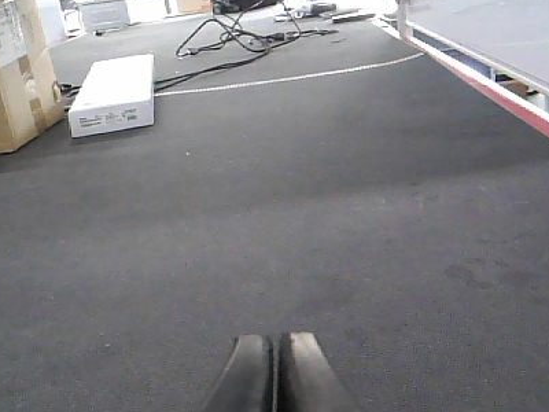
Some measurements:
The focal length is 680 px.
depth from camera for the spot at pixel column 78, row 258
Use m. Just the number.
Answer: 0.667
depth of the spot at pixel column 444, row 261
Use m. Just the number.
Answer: 0.556
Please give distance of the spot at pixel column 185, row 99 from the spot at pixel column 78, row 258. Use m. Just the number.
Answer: 0.741
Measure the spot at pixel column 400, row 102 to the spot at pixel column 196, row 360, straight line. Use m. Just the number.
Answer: 0.720
